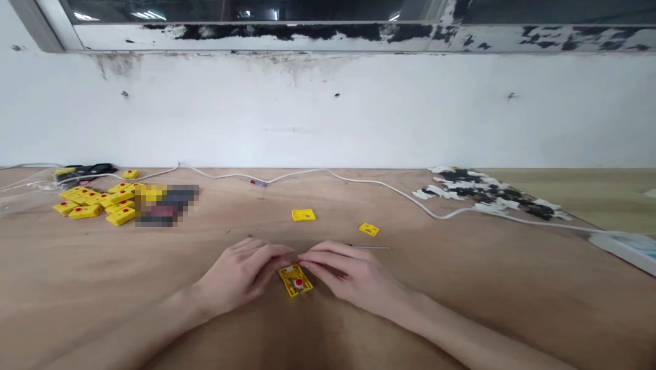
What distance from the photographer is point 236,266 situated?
238 mm

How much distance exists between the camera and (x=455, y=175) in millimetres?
766

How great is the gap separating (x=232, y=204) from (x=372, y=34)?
2.091 feet

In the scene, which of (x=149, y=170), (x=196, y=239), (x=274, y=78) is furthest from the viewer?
(x=149, y=170)

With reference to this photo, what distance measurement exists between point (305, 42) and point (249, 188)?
1.662 feet

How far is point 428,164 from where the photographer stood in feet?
2.629

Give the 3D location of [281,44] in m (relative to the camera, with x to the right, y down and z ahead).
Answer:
(-0.107, -0.454, 0.432)

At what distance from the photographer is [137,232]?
340 millimetres

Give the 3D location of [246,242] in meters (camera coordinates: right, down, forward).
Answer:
(-0.124, 0.117, 0.293)

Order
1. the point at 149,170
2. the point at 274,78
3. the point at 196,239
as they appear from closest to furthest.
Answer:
the point at 196,239 < the point at 274,78 < the point at 149,170

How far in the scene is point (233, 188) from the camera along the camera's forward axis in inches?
19.95

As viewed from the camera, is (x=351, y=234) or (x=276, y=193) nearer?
(x=351, y=234)

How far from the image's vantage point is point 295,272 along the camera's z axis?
33.7cm

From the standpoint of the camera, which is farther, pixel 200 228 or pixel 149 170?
pixel 149 170

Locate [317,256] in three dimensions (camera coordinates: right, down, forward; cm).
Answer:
(-1.7, 12.7, 28.6)

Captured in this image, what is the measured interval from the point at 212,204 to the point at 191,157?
26.2cm

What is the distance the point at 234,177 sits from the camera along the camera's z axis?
55.6 cm

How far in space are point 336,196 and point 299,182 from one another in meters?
0.119

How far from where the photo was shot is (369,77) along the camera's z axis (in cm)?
51.9

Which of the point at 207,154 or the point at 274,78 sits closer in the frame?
the point at 274,78

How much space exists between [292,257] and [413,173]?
0.601 metres

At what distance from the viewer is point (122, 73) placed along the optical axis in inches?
13.42

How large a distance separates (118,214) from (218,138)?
35.7 centimetres
